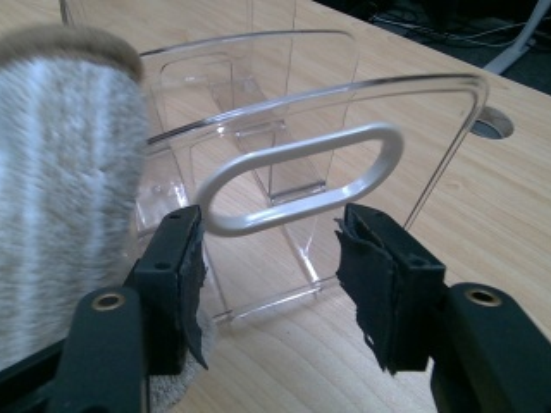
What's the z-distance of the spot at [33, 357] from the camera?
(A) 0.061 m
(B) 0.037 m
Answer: A
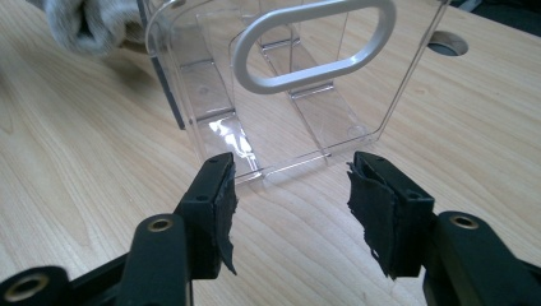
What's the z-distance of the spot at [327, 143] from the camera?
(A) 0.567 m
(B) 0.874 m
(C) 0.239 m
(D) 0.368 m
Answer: C
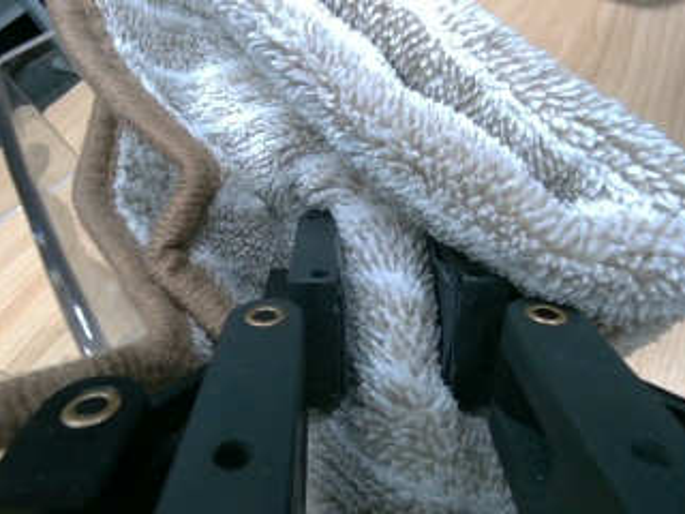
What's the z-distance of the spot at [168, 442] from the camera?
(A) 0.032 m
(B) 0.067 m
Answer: B
